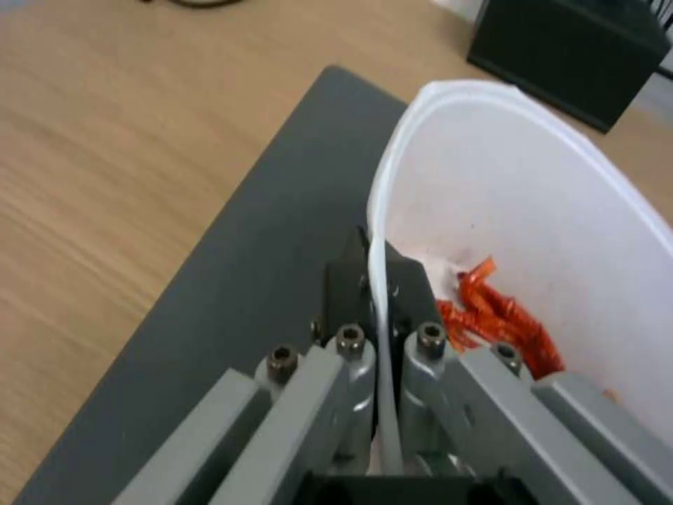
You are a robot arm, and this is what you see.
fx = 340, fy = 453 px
real distance the point at (193,275) to the point at (156,198): 6 cm
the point at (57,389) ↔ the point at (658,198) distance: 61 cm
the point at (226,50) ↔ the point at (127,184) distance: 17 cm
camera range gap the point at (226,50) over the point at (193,275): 13 cm
